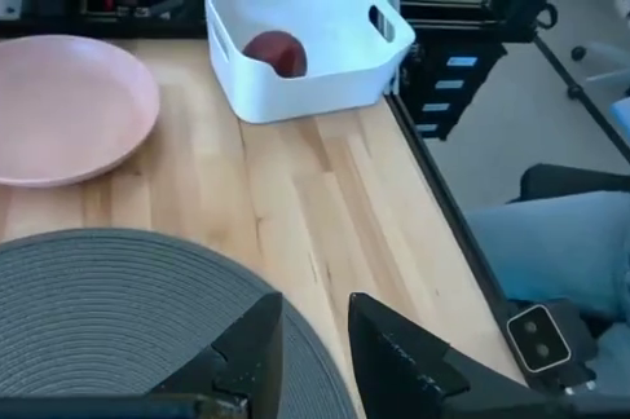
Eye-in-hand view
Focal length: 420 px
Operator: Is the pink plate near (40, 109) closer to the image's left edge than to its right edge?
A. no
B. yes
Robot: B.
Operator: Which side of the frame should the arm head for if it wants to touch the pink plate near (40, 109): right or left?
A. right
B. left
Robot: B.
